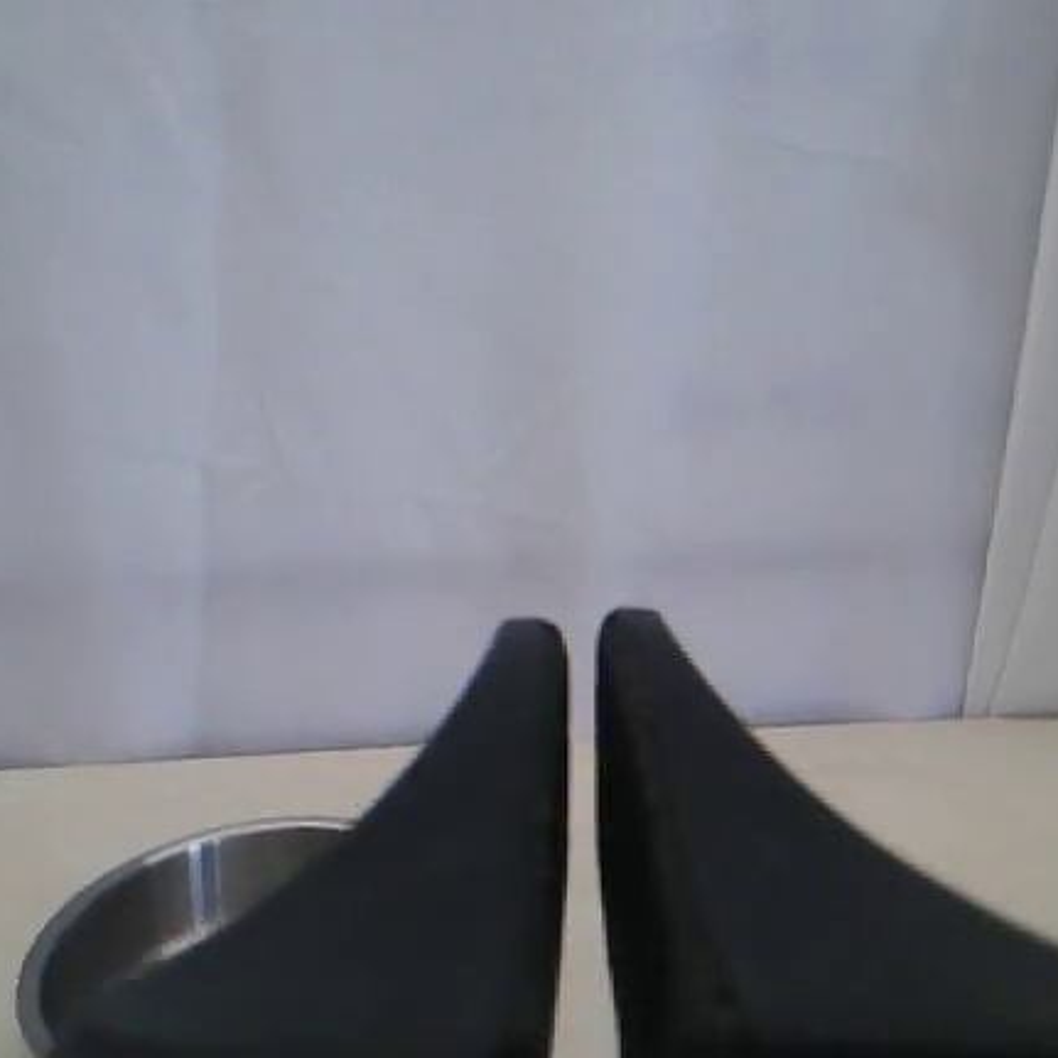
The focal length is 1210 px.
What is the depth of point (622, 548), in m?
0.736
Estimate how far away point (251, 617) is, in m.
0.727
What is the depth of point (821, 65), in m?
0.679
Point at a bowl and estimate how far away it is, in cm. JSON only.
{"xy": [177, 892], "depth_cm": 55.1}
